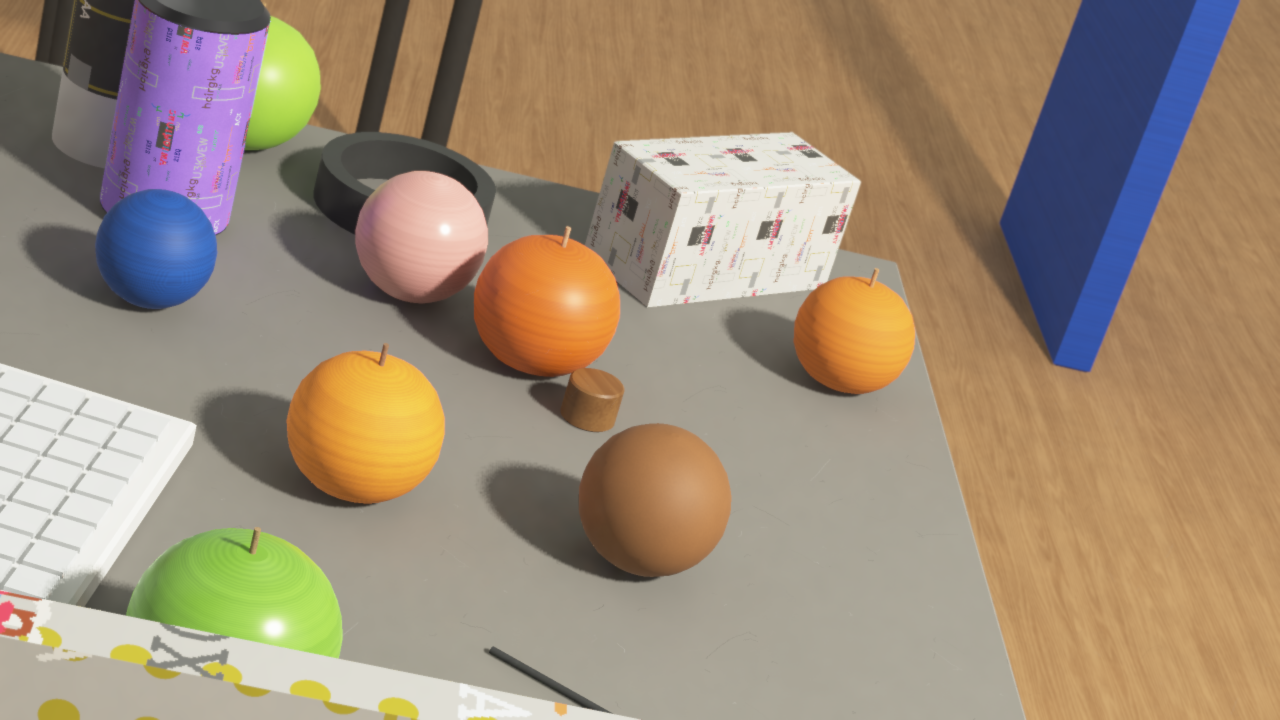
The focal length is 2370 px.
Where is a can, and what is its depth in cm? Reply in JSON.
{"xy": [186, 101], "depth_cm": 115.6}
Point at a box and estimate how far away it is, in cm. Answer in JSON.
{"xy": [720, 217], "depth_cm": 127.4}
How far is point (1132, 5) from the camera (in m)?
2.889
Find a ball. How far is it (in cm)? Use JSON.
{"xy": [421, 237], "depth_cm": 116.8}
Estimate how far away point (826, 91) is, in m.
3.536
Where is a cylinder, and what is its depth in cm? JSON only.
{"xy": [592, 400], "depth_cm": 113.2}
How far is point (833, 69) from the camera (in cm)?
363.2
